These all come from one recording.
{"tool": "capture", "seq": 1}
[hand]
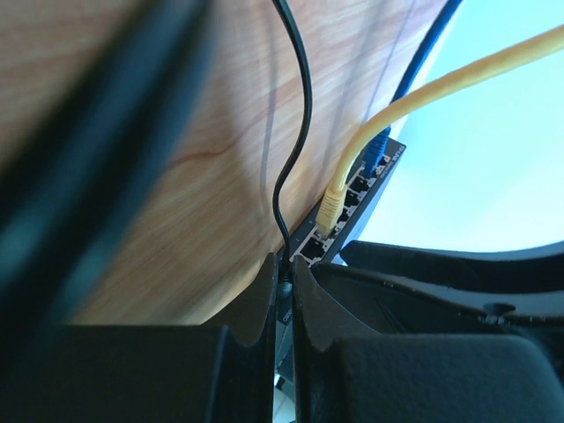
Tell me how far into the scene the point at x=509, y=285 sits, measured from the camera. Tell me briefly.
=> 15.4 centimeters.
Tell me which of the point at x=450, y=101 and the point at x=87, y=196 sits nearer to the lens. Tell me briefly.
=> The nearer one is the point at x=87, y=196.
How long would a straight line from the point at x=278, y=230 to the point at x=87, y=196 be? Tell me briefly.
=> Just about 11.0 centimeters.
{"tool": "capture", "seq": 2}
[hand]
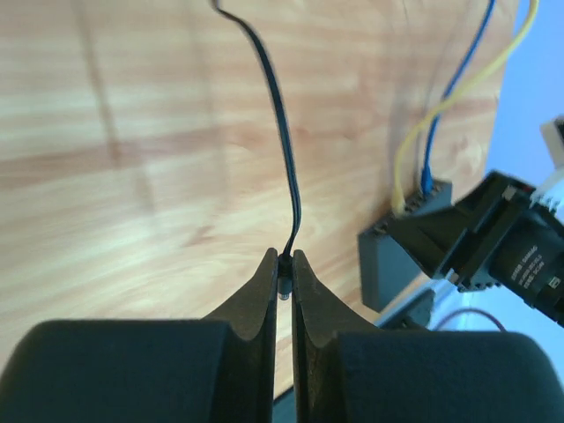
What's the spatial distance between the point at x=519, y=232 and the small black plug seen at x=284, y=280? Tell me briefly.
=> Straight line: 23.1 centimeters.
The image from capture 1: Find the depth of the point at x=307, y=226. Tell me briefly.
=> I'd estimate 18.9 centimeters.
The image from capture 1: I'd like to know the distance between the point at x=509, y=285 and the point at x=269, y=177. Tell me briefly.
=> Best guess: 12.2 centimeters.
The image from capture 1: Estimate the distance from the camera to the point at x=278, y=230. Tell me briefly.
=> Looks like 15.6 centimeters.
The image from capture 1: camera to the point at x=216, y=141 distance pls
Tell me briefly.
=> It's roughly 7.3 centimeters from the lens.
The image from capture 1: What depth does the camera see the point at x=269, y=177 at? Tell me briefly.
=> Around 11.2 centimeters.
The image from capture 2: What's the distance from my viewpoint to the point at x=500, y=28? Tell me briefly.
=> That's 45.4 centimeters.
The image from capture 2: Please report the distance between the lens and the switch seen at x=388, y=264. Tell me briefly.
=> It's about 37.1 centimeters away.
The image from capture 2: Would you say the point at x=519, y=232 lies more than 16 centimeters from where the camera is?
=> Yes
